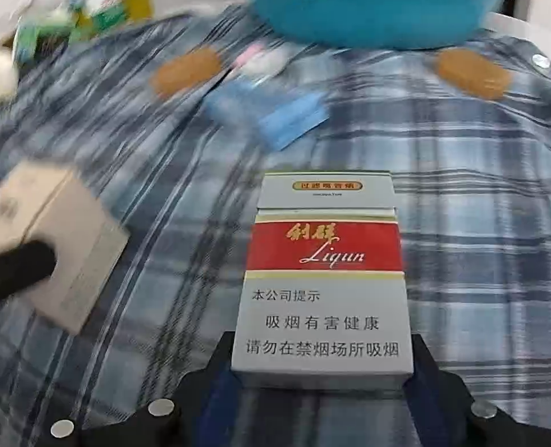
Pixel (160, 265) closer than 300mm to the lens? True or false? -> true
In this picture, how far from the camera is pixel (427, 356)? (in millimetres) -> approximately 91mm
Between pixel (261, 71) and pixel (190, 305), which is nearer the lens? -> pixel (190, 305)
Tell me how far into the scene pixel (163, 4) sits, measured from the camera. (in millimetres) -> approximately 985mm
